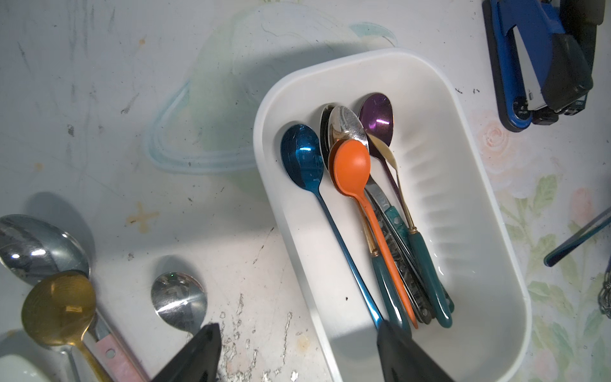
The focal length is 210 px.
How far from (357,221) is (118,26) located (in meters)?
0.267

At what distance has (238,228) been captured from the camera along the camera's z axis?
18.8cm

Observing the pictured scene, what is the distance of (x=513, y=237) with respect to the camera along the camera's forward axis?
253mm

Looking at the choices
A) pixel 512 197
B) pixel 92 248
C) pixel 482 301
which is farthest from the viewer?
pixel 512 197

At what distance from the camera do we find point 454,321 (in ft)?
0.665

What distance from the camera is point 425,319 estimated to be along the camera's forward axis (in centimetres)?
20.3

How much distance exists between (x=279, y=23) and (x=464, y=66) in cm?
21.9

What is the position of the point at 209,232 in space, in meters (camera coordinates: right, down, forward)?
(-0.083, 0.034, 0.183)

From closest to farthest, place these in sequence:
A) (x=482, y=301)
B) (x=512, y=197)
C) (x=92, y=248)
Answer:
1. (x=92, y=248)
2. (x=482, y=301)
3. (x=512, y=197)

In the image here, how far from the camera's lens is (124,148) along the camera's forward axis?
17.7cm

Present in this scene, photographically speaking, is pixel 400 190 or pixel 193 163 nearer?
pixel 193 163

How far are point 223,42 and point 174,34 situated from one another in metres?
0.042

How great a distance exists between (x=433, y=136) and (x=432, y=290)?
0.424 feet

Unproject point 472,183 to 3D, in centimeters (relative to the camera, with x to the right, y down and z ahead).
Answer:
(13.3, -0.5, 17.6)

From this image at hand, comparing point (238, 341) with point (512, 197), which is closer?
point (238, 341)

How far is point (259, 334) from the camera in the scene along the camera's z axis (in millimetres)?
181

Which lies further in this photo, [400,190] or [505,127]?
[505,127]

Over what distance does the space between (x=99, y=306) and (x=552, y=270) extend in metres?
0.469

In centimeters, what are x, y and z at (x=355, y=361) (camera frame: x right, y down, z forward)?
(4.7, 14.9, 19.5)

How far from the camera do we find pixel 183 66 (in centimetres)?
19.5

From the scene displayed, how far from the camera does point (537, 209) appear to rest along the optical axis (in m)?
0.266

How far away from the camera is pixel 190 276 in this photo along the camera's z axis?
175 mm

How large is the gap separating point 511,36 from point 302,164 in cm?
29.7
